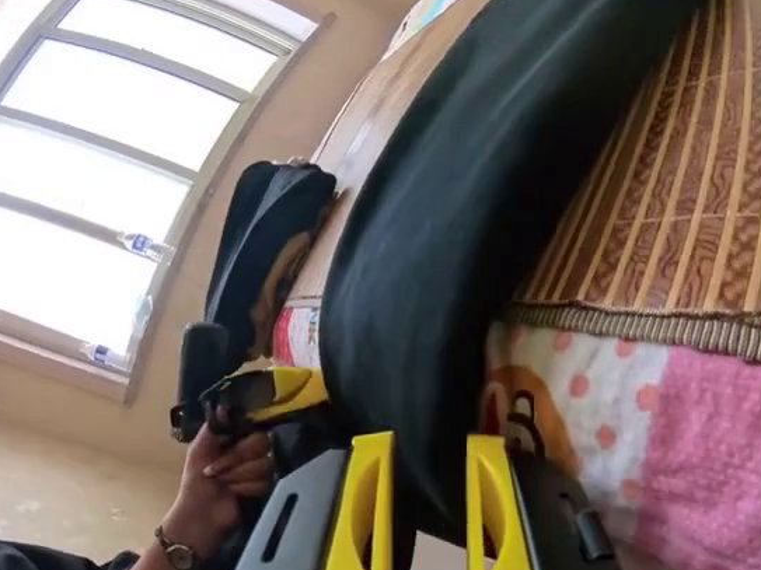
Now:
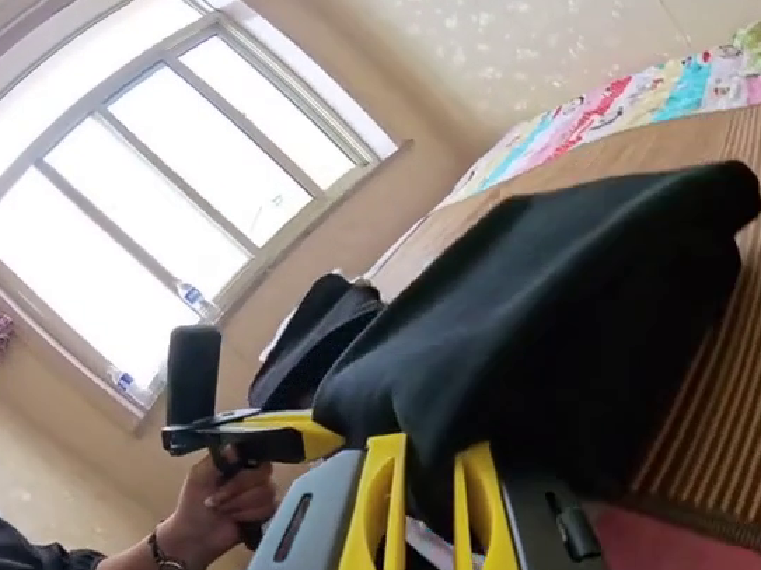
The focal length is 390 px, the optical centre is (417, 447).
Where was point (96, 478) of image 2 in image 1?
[103, 458]
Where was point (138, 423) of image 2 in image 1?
[125, 391]
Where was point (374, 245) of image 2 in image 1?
[316, 128]
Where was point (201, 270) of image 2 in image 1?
[143, 216]
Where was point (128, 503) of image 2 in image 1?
[138, 472]
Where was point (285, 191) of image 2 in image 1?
[211, 108]
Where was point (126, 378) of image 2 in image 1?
[102, 350]
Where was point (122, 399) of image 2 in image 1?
[104, 372]
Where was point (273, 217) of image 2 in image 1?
[206, 137]
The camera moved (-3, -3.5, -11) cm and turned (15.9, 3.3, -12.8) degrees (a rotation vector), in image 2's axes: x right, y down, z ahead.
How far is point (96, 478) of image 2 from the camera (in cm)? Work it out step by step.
Same point in image 1: (103, 458)
Lens distortion: too large to triangulate
Estimated depth: about 135.5 cm
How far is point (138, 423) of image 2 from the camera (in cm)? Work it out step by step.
Same point in image 1: (125, 391)
Lens distortion: too large to triangulate
Estimated depth: about 142.5 cm
